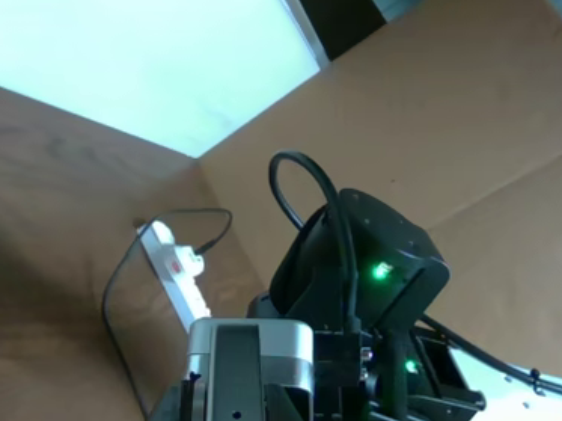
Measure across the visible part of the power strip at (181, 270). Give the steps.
Real size ≈ 7.2 cm
Edges: (160, 282), (203, 259)
Size in pixels = √((203 − 160)² + (282 − 259)²) = 49 px
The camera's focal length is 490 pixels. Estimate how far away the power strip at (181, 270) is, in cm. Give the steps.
Depth = focal length × real size / size in pixels = 490 × 7.2 / 49 = 72.0 cm
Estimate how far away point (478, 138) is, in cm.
96.2
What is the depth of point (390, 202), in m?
1.020
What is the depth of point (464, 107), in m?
0.972
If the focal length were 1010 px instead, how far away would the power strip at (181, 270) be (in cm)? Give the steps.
Depth = focal length × real size / size in pixels = 1010 × 7.2 / 49 = 148.4 cm
